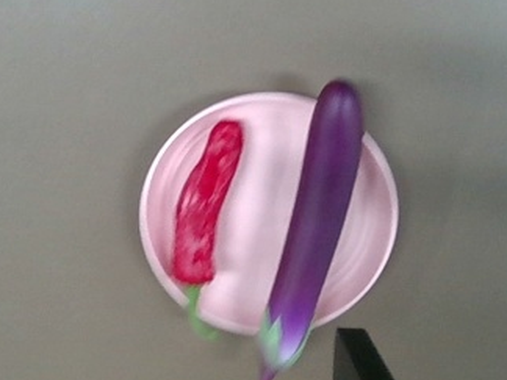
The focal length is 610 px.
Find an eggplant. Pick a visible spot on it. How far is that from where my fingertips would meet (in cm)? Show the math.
Where the fingertips would meet: pixel (156, 364), depth ~ 16.4 cm
Eggplant: pixel (318, 216), depth ~ 43.1 cm
Ahead = object depth - fingertip depth = 43.1 - 16.4 = 26.7 cm
Right of the fingertips ~ 9.9 cm
Down from the fingertips ~ -0.4 cm
Straight-line distance = sqrt(ahead**2 + right**2 + down**2) = sqrt(26.7**2 + 9.9**2 + (-0.4)**2) = 28.5 cm
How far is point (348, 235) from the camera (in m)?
0.483
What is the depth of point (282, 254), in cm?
46.0
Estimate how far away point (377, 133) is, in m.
0.477
